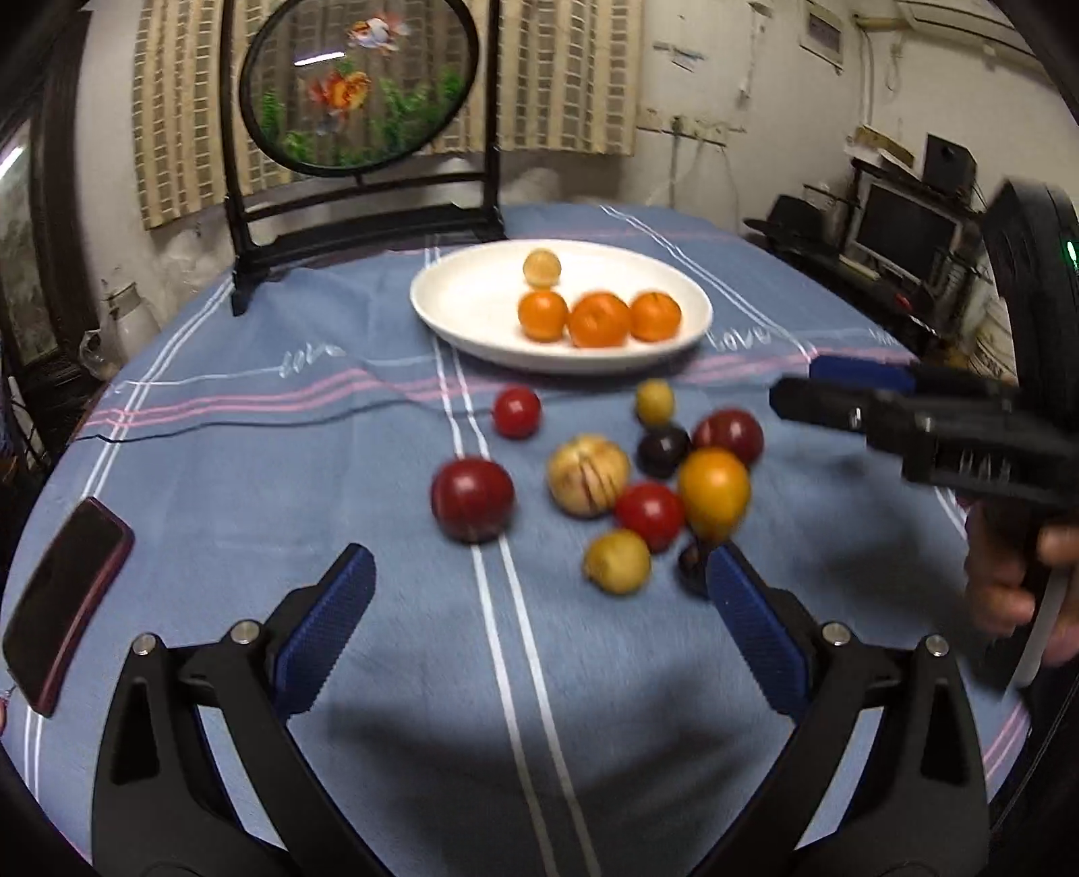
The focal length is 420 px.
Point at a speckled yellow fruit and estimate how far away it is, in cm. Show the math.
Pixel: (620, 558)
Edges: (599, 587), (639, 536)
Apparent span = √((639 − 599)² + (587 − 536)²) = 65 px
Actual span ≈ 2.6 cm
Distance = focal length × actual span / apparent span = 420 × 2.6 / 65 = 16.8 cm
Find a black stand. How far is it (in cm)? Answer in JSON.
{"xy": [481, 220], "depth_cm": 49.1}
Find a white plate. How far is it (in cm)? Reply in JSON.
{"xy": [466, 297], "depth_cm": 36.1}
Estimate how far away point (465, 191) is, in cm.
101.6
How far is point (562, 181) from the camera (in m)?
1.05
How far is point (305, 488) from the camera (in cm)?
19.9
